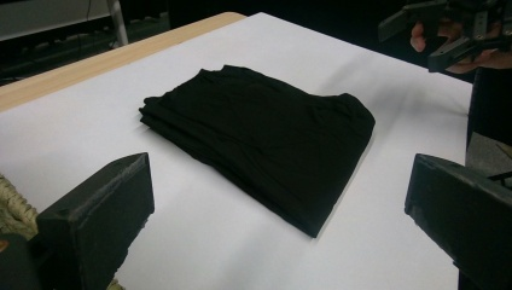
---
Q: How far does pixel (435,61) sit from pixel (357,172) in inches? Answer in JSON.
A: {"value_in": 5.7}
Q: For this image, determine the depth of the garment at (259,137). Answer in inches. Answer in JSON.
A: {"value_in": 12.5}
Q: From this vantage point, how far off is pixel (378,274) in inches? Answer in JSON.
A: {"value_in": 9.1}
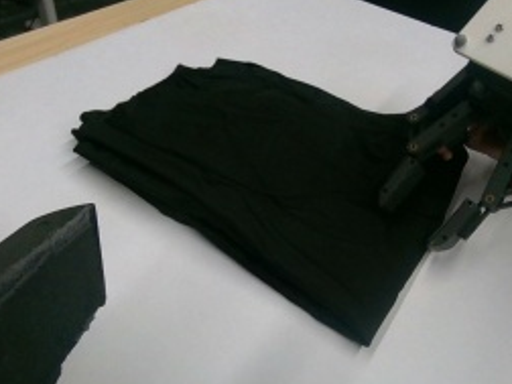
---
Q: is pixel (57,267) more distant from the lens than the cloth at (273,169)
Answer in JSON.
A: {"value": false}
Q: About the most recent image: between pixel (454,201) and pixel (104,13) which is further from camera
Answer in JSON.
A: {"value": "pixel (104,13)"}
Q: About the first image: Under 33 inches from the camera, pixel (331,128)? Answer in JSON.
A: {"value": true}
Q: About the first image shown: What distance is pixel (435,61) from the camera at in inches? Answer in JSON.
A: {"value_in": 11.0}
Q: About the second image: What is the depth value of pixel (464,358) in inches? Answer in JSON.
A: {"value_in": 9.7}
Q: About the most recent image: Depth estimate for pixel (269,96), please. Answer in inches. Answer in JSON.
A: {"value_in": 15.4}
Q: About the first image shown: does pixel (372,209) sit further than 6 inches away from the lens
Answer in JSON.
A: {"value": true}
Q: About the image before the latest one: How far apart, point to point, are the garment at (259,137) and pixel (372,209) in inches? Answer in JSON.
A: {"value_in": 5.8}
